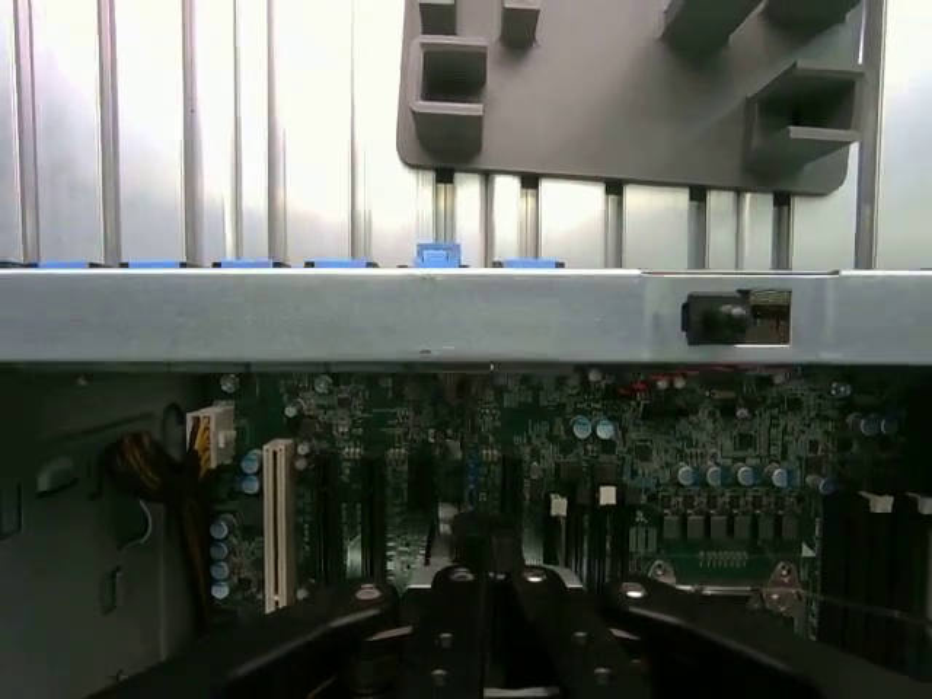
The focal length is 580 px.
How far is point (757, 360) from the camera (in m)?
0.104
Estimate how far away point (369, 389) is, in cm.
25.3
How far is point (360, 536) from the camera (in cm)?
25.6
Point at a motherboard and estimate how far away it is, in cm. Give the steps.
Position in the image: (680, 476)
Edge pixels: (211, 497), (872, 478)
Size in pixels = sqrt((872 - 211)^2 + (497 - 478)^2) = 661 px
True size: about 29.4 cm
Depth = focal length * true size / size in pixels = 580 * 29.4 / 661 = 25.8 cm
